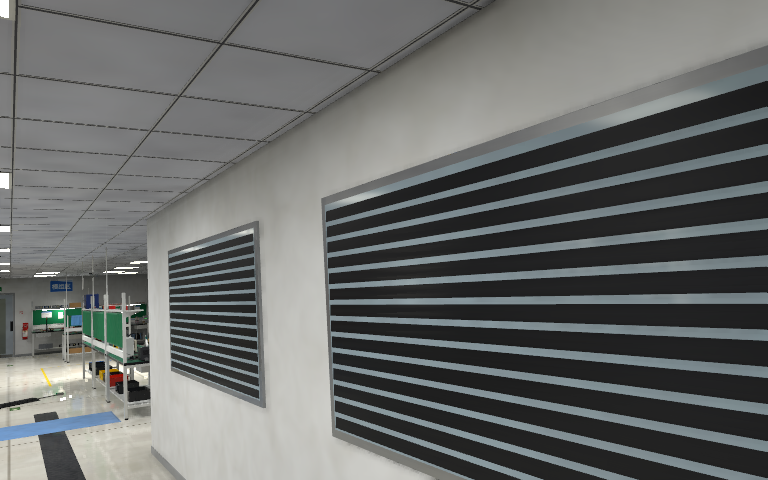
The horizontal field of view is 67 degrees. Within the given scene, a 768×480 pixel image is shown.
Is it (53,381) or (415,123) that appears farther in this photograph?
(53,381)

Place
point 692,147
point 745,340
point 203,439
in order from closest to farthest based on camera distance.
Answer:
1. point 745,340
2. point 692,147
3. point 203,439

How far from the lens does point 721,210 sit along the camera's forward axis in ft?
4.083

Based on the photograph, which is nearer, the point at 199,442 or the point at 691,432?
the point at 691,432

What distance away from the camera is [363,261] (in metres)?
2.501

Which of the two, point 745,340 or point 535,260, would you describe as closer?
point 745,340

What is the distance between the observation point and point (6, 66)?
2163 millimetres

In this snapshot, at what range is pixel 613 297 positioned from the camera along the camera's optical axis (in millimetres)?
1469

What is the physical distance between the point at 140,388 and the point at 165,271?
12.958ft

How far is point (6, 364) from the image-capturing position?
1680.7 cm

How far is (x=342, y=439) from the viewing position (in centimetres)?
267.4

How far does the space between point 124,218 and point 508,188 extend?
568.1 centimetres

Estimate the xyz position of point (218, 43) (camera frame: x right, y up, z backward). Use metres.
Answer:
(-0.590, 0.700, -2.058)

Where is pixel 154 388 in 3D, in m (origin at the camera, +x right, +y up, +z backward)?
(-2.480, -1.605, -6.239)

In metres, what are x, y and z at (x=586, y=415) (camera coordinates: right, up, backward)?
(0.540, -0.468, -1.540)

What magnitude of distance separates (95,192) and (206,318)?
4.759 ft

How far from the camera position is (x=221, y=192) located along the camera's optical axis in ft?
13.929

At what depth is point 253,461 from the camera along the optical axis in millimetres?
3710

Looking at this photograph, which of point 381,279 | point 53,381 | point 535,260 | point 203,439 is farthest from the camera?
point 53,381

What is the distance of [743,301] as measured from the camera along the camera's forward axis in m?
1.209

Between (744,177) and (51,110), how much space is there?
2775 millimetres

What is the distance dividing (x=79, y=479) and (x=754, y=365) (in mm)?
6085

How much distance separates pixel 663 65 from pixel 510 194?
553 millimetres
